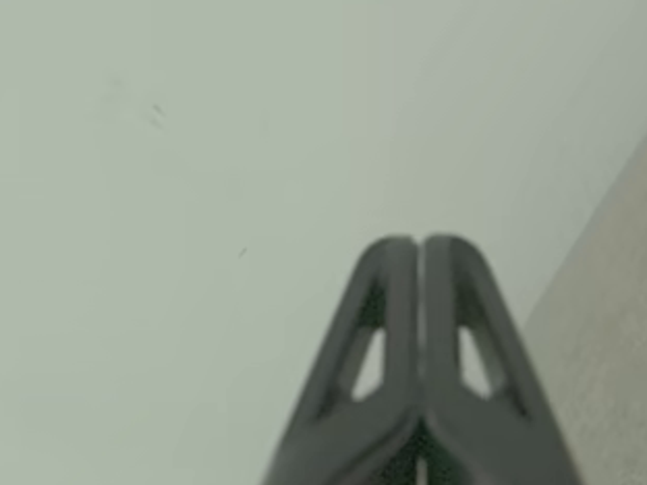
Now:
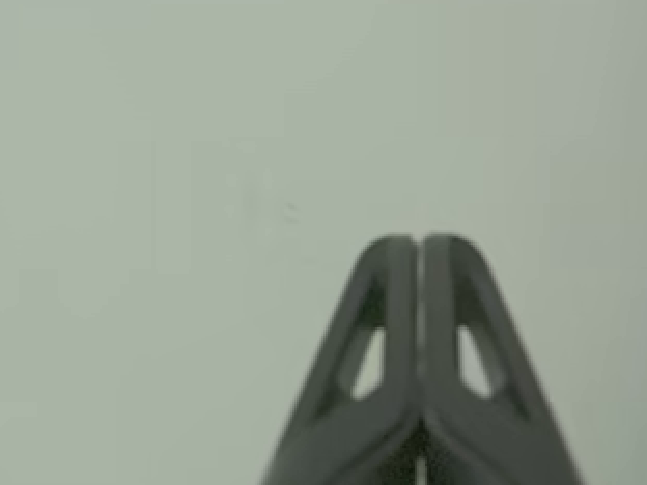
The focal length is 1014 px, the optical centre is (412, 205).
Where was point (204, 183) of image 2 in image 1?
[67, 55]
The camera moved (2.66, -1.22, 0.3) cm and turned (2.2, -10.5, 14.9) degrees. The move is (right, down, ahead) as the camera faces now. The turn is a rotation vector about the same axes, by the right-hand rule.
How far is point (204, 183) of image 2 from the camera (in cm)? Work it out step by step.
Same point in image 1: (67, 55)
Lens distortion: small
Corrected for the turn = (67, 55) rotated by (-2.2, 10.5, -14.9) degrees = (243, 166)
Shift in x = 243 - 204 = 39 px
Pixels from centre = 243 - 412 = -169 px
Depth = (focal length * move right - pixels from centre * move ahead) / shift = (1014 * 2.66 - (-169) * 0.3) / 39 = (2697.24 - (-50.7)) / 39 = 2747.94 / 39 = 70.5 cm
